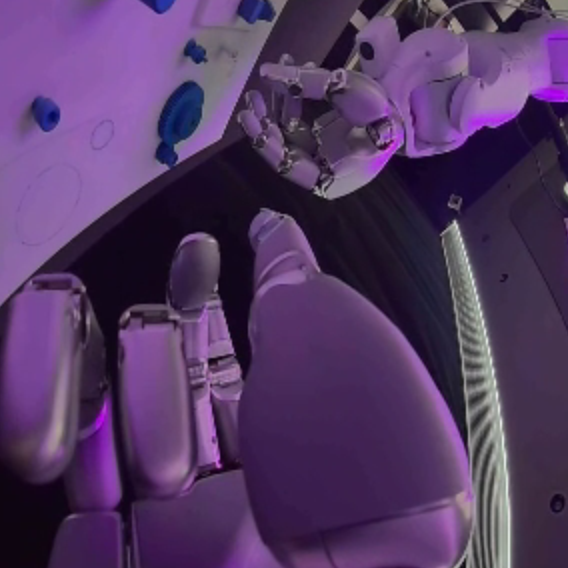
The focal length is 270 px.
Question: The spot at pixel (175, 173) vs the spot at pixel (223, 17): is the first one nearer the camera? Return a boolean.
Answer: False

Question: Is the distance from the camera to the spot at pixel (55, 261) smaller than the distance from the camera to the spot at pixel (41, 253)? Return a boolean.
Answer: False

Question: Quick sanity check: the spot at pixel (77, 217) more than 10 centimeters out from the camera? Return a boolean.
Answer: True

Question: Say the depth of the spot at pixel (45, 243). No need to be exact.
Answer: About 17 centimeters.

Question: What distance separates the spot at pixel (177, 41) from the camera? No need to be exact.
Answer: About 18 centimeters.

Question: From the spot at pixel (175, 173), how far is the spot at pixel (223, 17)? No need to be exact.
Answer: About 21 centimeters.

